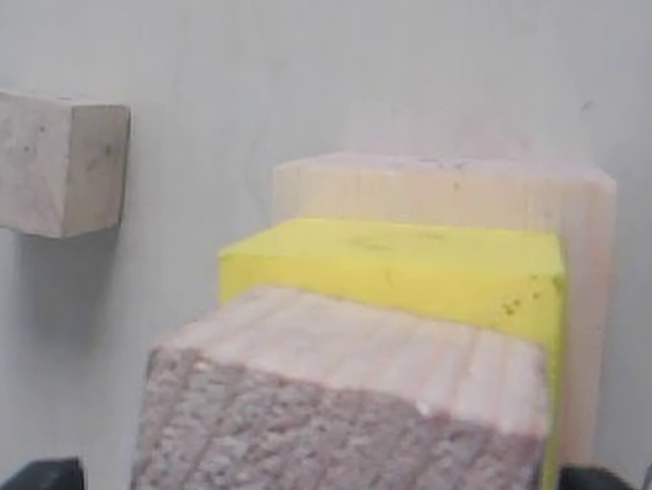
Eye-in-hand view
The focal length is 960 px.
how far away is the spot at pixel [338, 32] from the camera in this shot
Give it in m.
0.297 metres.
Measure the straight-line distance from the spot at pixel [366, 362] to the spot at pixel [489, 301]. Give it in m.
0.040 metres.
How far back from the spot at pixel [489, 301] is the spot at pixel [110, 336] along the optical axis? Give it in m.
0.169 metres.
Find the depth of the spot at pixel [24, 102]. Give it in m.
0.280 metres.
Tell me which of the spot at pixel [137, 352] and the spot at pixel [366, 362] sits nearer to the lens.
The spot at pixel [366, 362].
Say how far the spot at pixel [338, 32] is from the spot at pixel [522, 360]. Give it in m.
0.178 metres.
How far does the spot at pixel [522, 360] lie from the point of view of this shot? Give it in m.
0.141 metres.
